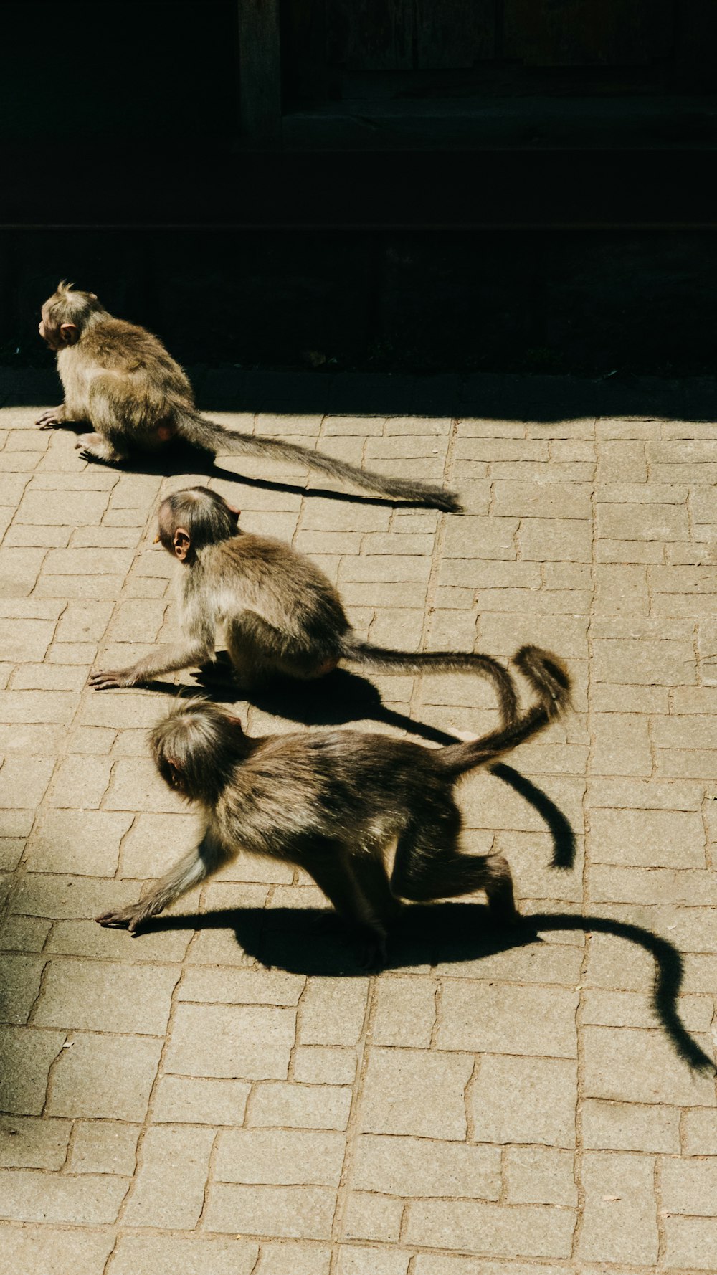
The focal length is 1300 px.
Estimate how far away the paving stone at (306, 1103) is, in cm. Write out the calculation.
Edges: (250, 1103), (349, 1108)
Physical size ≈ 35.7 cm
Size in the image = √((349 - 250)² + (1108 - 1103)²) = 99 px
Distance = focal length · physical size / size in the image = 1300 · 35.7 / 99 = 468.8 cm
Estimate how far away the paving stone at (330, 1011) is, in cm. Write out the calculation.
Edges: (300, 1011), (364, 1011)
Physical size ≈ 24.8 cm
Size in the image = 364 - 300 = 64 px
Distance = focal length · physical size / size in the image = 1300 · 24.8 / 64 = 503.8 cm
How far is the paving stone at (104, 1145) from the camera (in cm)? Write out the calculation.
Edges: (71, 1148), (135, 1148)
Physical size ≈ 22.4 cm
Size in the image = 135 - 71 = 64 px
Distance = focal length · physical size / size in the image = 1300 · 22.4 / 64 = 455.0 cm
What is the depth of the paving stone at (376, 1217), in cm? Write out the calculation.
Edges: (344, 1217), (401, 1217)
Physical size ≈ 18.9 cm
Size in the image = 401 - 344 = 57 px
Distance = focal length · physical size / size in the image = 1300 · 18.9 / 57 = 431.1 cm
